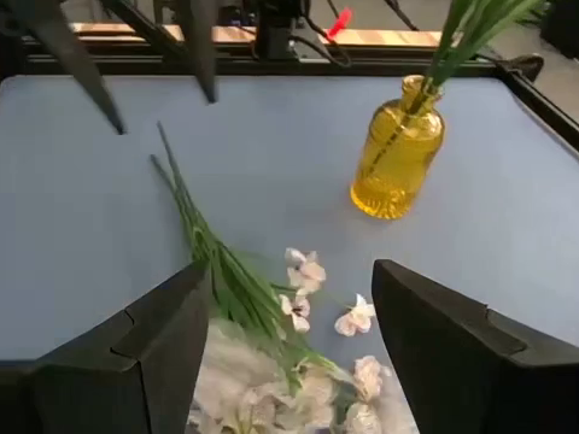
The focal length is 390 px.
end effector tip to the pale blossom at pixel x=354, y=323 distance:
206 mm
